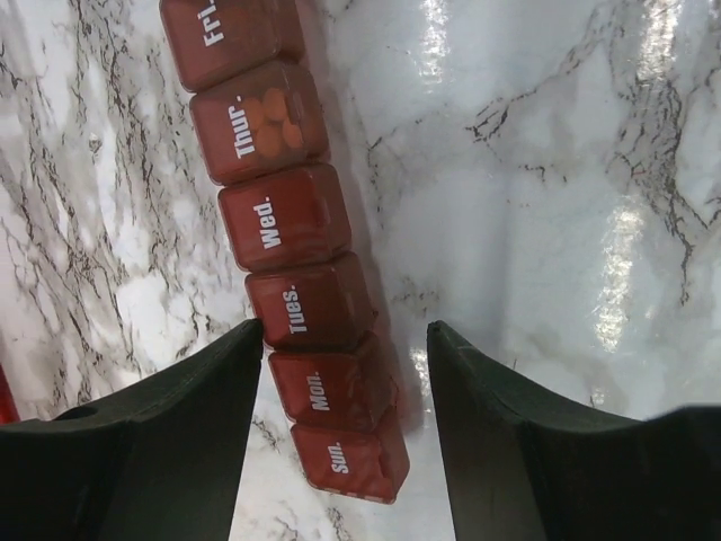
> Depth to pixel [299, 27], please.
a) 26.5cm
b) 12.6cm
b)
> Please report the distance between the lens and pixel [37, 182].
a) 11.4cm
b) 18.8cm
b)
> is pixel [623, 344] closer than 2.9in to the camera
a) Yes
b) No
b)
